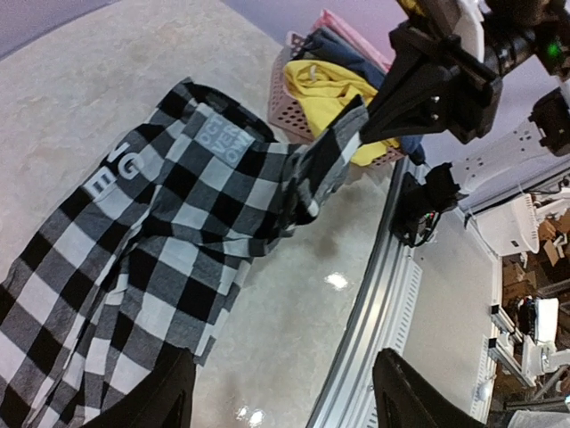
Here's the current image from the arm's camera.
direction to move the checked cloth @ (131, 274) to reach the grey printed label, left or right: right
The way the grey printed label must go, vertically in the frame, to land at the checked cloth @ (131, 274) is down.
